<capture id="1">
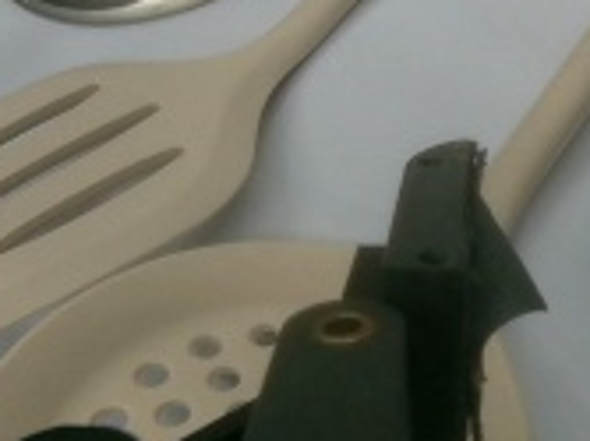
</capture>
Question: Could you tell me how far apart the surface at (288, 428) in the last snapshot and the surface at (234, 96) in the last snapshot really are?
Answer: 173 mm

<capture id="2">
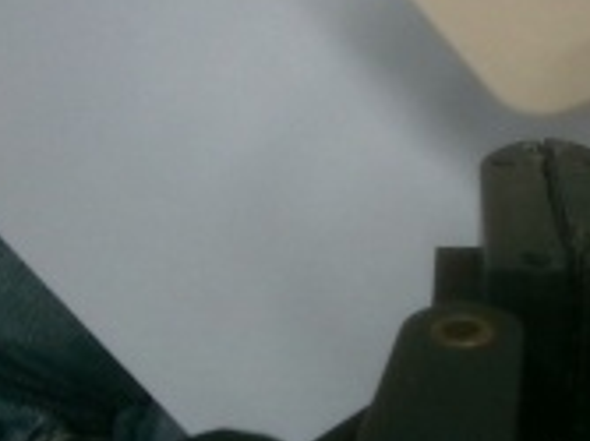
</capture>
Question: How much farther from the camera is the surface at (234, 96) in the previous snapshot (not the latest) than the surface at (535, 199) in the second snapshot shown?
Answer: 136 mm

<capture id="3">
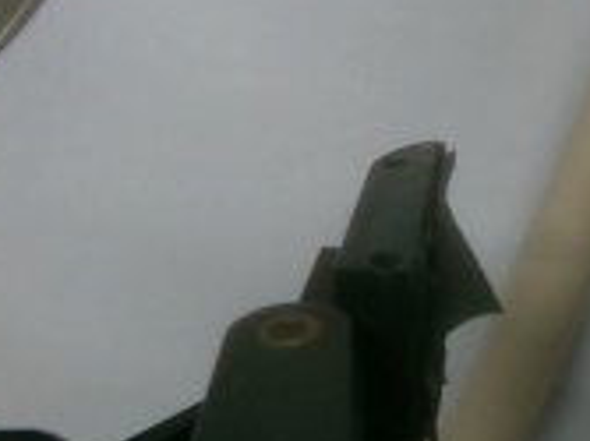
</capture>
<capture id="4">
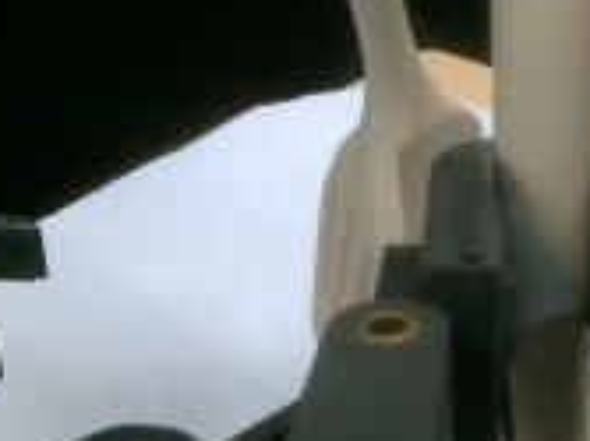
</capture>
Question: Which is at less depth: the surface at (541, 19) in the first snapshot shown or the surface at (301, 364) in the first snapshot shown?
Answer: the surface at (301, 364) in the first snapshot shown

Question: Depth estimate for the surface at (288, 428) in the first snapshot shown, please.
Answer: 62 mm

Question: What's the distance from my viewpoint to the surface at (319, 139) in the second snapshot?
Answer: 165 mm

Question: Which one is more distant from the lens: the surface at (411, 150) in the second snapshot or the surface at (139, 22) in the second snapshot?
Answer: the surface at (139, 22) in the second snapshot

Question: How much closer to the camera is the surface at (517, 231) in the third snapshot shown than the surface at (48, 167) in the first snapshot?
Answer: 83 mm

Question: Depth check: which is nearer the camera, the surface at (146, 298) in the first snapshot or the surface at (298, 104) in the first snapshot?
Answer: the surface at (146, 298) in the first snapshot

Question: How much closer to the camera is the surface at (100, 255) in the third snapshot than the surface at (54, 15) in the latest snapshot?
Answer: 782 mm

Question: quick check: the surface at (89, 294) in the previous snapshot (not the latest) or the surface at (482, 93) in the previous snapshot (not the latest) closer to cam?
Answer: the surface at (482, 93) in the previous snapshot (not the latest)

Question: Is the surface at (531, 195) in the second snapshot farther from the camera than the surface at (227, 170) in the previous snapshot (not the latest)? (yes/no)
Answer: no

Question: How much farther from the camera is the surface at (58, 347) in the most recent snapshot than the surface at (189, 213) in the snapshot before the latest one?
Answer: 307 mm

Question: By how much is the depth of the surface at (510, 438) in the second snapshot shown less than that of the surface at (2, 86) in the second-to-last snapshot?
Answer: 122 mm

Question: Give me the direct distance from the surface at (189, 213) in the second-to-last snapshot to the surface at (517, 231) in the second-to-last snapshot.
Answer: 66 mm

